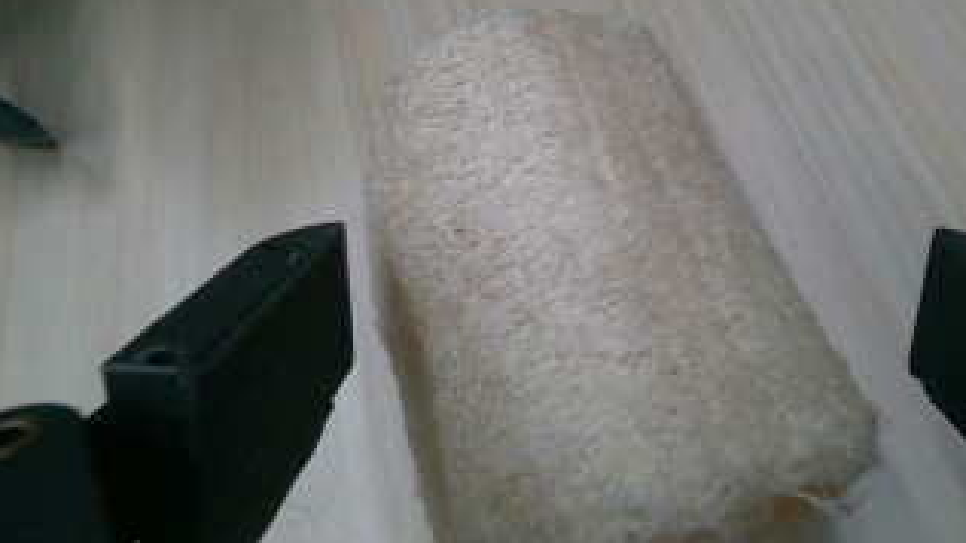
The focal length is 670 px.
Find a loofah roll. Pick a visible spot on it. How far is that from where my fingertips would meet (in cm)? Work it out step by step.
Where the fingertips would meet: at (618, 242), depth ≈ 11.2 cm
Loofah roll: at (592, 297), depth ≈ 8.1 cm
Forward = object depth - fingertip depth = 8.1 - 11.2 = -3.1 cm
Right of the fingertips ≈ -0.6 cm
Down from the fingertips ≈ 0.5 cm
Straight-line distance = √(forward² + right² + down²) = √((-3.1)² + (-0.6)² + 0.5²) = 3.2 cm
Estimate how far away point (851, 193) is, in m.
0.15
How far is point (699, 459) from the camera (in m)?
0.07
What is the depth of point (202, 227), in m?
0.16
